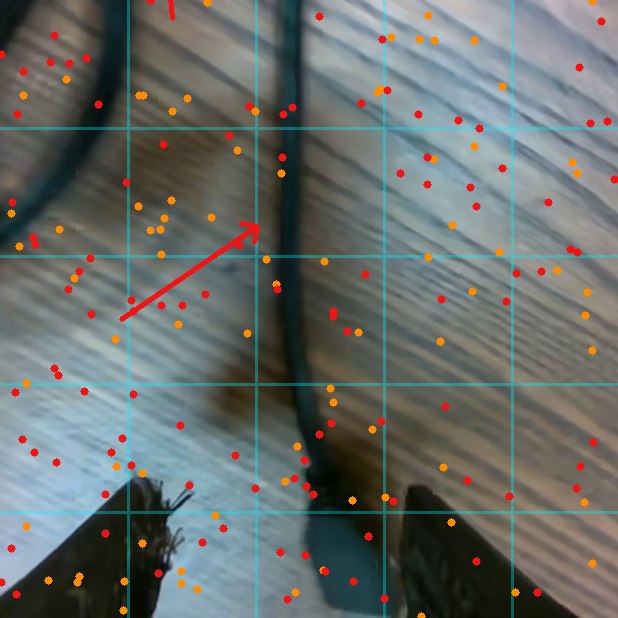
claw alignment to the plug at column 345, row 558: 1 cm to the right; 3 cm down
